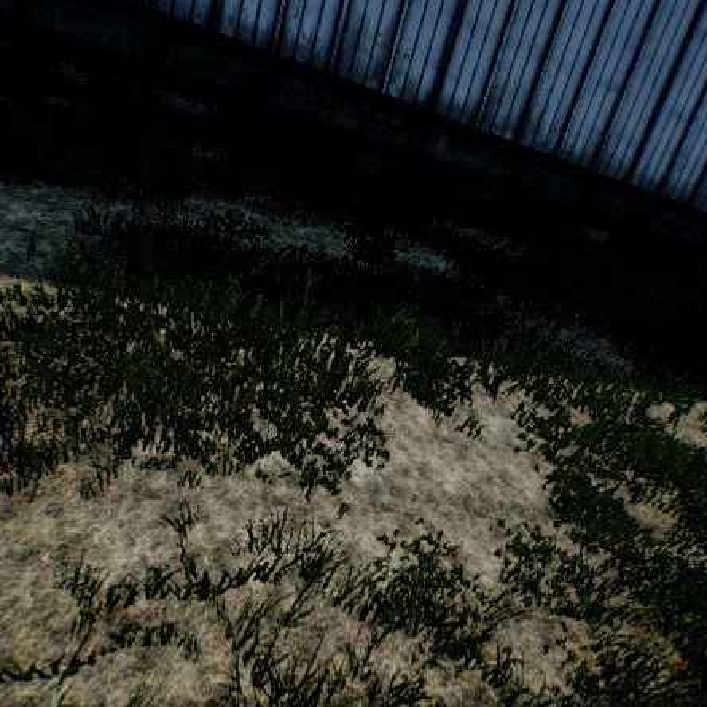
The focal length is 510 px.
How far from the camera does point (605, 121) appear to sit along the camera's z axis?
15.3 m

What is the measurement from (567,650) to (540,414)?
133 inches

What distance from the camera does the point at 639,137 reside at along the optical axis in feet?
51.7

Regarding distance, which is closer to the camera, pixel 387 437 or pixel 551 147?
pixel 387 437

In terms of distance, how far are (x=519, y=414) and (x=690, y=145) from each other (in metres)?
15.3

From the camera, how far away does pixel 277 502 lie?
14.2 ft

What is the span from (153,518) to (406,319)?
4654 mm

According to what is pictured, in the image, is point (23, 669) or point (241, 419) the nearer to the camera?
point (23, 669)

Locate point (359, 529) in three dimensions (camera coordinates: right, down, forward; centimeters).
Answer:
(5, 151, 436)

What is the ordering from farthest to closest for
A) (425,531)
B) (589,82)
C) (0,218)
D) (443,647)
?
(589,82)
(0,218)
(425,531)
(443,647)

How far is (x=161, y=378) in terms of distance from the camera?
4.82 m

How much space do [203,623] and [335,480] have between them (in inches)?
61.9

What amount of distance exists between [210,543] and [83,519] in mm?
898

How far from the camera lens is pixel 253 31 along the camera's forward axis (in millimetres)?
12283

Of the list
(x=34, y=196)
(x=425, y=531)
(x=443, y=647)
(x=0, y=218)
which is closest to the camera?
(x=443, y=647)

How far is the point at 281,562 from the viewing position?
3.88 metres

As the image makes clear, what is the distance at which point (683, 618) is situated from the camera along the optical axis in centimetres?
423

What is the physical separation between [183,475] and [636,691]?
3.92 metres

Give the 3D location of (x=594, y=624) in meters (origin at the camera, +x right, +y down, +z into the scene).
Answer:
(2.07, 2.33, 4.31)

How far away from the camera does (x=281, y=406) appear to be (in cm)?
525

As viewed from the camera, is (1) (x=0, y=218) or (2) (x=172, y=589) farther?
(1) (x=0, y=218)

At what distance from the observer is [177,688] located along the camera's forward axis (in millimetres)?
3011

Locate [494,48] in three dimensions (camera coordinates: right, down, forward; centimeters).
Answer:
(384, -828, 1372)
